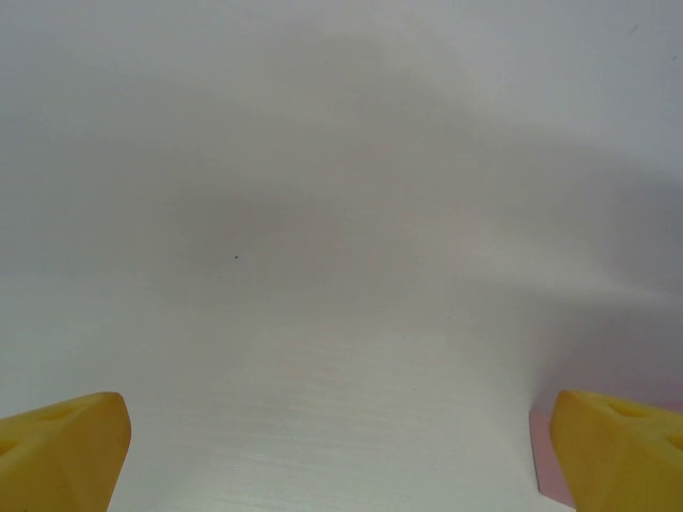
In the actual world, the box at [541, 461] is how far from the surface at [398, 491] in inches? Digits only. 3.3
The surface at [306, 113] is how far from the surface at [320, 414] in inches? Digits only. 6.3
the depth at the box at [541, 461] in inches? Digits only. 8.9
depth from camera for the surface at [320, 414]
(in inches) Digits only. 8.0
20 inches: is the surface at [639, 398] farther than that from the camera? no
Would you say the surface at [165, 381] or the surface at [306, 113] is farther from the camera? surface at [306, 113]
